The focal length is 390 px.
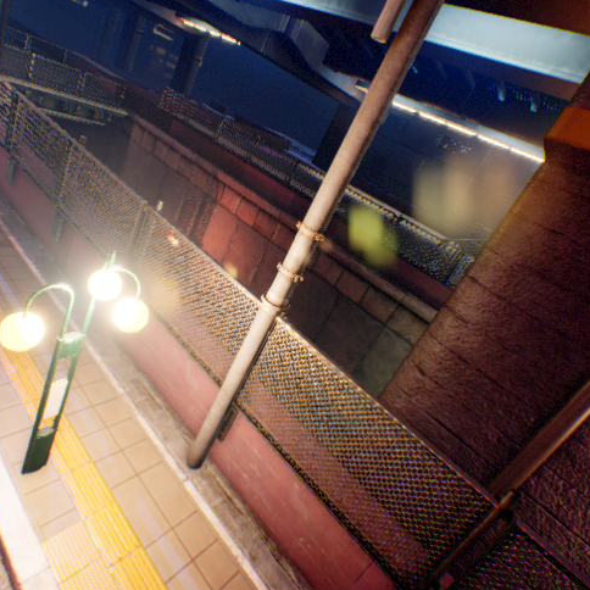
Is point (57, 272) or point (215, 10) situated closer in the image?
point (57, 272)

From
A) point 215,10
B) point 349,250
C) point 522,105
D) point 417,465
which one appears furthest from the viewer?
point 522,105

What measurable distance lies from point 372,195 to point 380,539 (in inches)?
1415

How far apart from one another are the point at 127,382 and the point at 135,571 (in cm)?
225

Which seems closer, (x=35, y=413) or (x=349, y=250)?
(x=35, y=413)

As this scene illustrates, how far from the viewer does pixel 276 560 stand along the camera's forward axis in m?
4.25

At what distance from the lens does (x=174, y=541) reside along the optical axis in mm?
3933

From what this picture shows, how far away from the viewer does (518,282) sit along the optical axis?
4.22 meters

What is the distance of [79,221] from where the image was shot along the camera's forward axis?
6.18 metres

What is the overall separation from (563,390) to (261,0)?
20.2 m

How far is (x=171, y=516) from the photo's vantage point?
4.11 meters

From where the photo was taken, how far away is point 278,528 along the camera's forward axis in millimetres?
4377

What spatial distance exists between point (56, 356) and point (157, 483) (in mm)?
1994

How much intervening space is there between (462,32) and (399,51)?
41.7ft

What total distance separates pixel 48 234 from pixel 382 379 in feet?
39.5

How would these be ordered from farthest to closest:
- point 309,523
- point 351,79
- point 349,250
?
point 351,79 > point 349,250 > point 309,523

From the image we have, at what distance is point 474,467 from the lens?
4.70 metres

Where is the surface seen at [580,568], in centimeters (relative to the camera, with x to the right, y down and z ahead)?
(273, 262, 429)

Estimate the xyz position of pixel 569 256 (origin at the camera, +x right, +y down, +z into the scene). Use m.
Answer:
(2.60, -0.39, 3.97)

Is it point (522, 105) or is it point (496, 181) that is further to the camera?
point (496, 181)

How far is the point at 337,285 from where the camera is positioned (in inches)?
610

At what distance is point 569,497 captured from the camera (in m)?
4.26

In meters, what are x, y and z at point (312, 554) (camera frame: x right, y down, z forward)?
(0.15, 2.56, 4.16)
